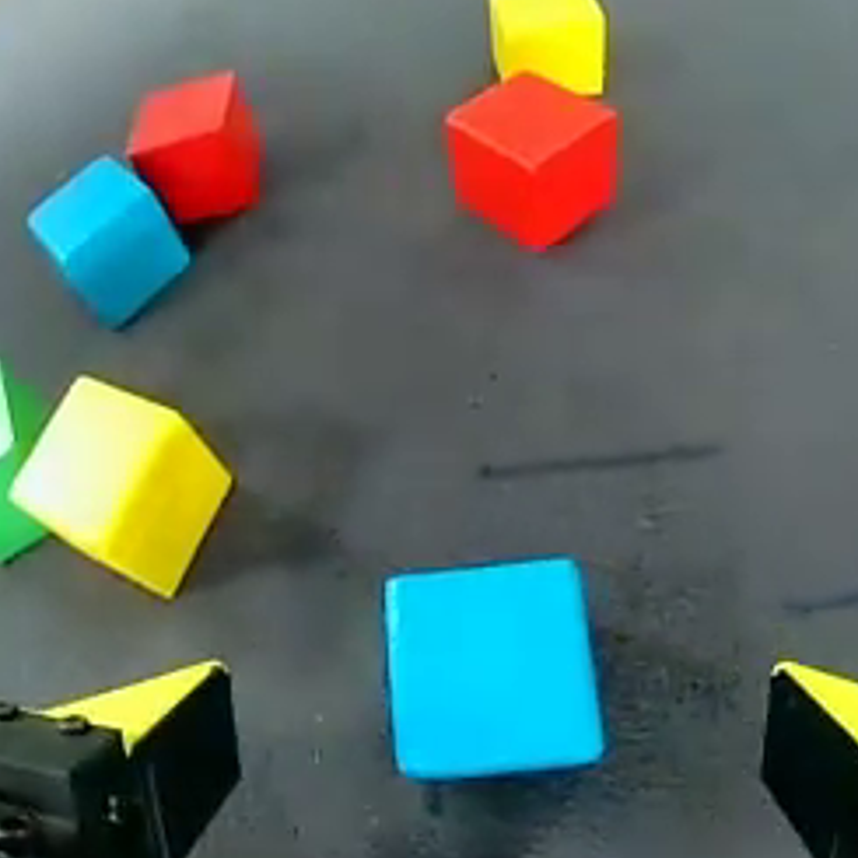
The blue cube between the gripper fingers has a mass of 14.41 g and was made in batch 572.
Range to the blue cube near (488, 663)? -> The depth is 4.1 in.
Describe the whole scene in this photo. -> Several brightly coloured cubes in red, blue, yellow and green lie scattered on a dark grey surface. The two fingers of a gripper, black with yellow edges, reach in from the bottom corners. A blue cube sits between them.
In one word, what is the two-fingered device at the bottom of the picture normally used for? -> Gripping
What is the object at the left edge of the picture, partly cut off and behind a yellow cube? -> A green block
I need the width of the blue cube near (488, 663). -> Close to 1.2 in.
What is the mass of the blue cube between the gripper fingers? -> The blue cube has a mass of 14.41 g.
